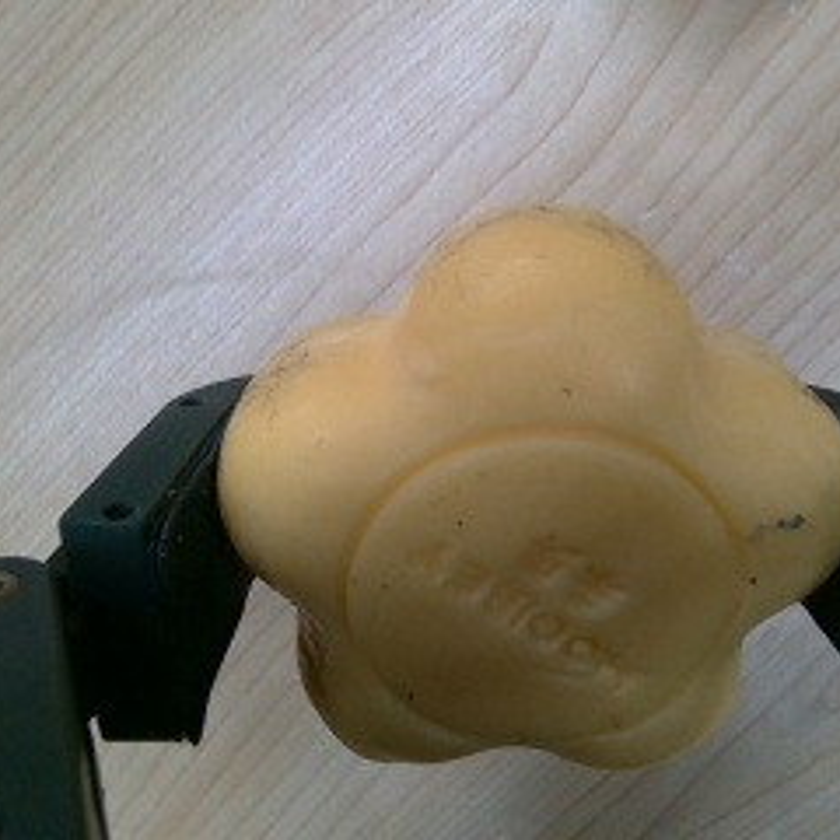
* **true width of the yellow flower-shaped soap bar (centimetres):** 5.3
